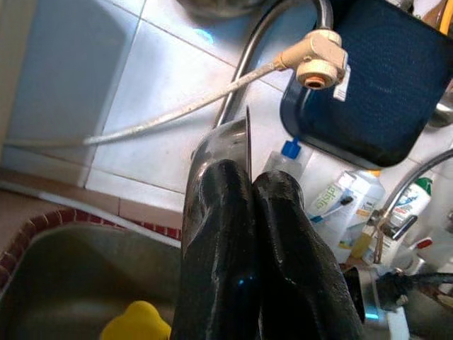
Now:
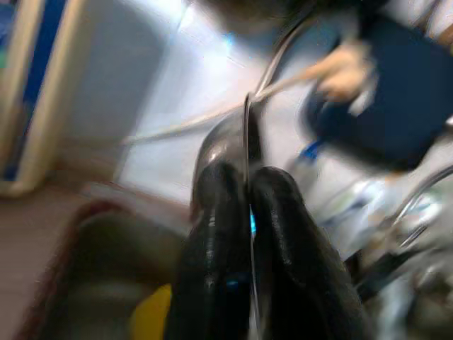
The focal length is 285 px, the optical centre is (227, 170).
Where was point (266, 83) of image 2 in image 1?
[241, 72]
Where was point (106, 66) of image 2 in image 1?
[61, 59]
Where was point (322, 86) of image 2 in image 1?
[296, 72]
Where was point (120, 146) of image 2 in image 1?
[83, 146]
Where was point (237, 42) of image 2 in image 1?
[207, 29]
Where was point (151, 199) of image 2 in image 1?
[121, 204]
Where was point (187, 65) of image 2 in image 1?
[153, 56]
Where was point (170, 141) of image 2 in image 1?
[140, 140]
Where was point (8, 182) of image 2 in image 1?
out of view
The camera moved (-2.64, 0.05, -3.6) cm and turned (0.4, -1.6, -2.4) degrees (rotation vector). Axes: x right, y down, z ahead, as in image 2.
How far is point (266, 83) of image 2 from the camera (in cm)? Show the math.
Same point in image 1: (241, 72)
Lens distortion: small
Corrected for the turn = (241, 72) rotated by (-0.4, 1.6, 2.4) degrees = (253, 75)
Parallax in x = 253 - 266 = -13 px
Pixels from centre = 253 - 227 = 26 px
Depth = (focal length × move right - pixels from centre × move ahead) / parallax = (285 × (-2.64) - 26 × (-3.6)) / (-13) = (-752.4 - (-93.6)) / (-13) = -658.8 / (-13) = 50.7 cm
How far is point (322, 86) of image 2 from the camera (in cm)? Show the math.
Same point in image 1: (296, 72)
Lens distortion: small
Corrected for the turn = (296, 72) rotated by (-0.4, 1.6, 2.4) degrees = (308, 77)
Parallax in x = 308 - 322 = -14 px
Pixels from centre = 308 - 227 = 81 px
Depth = (focal length × move right - pixels from centre × move ahead) / parallax = (285 × (-2.64) - 81 × (-3.6)) / (-14) = (-752.4 - (-291.6)) / (-14) = -460.8 / (-14) = 32.9 cm
